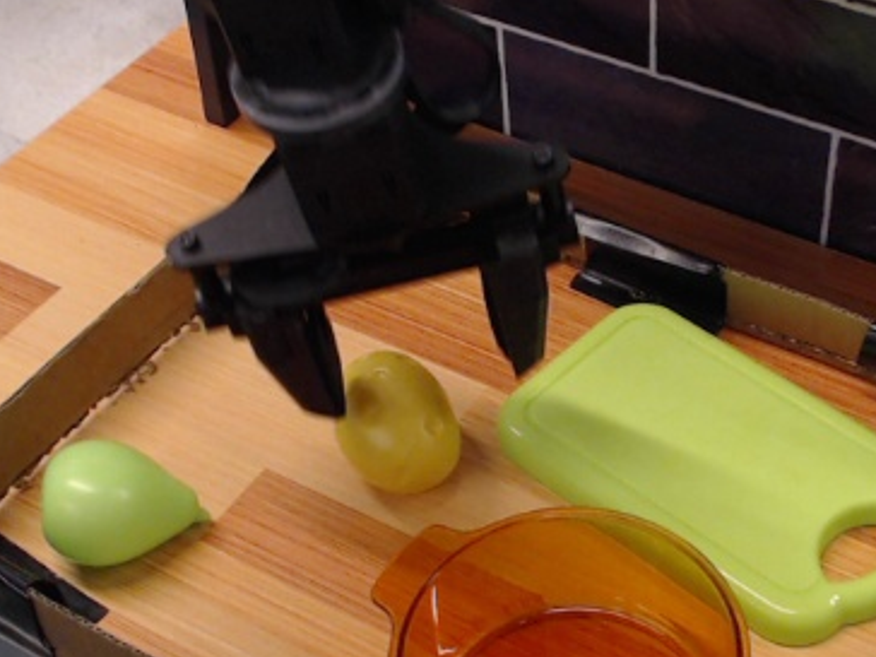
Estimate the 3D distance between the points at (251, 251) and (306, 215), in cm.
2.0
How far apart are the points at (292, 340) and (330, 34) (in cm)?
9.9
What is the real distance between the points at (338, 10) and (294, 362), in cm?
11.3
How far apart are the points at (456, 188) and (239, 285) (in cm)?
6.2
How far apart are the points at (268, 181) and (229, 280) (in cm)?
2.8
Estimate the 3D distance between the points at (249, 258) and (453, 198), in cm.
5.7
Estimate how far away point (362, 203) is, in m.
0.360
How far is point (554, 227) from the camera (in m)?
0.390
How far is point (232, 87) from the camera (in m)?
0.336
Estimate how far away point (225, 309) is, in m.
0.387
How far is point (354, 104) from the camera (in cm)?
32.8
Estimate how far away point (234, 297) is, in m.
0.377
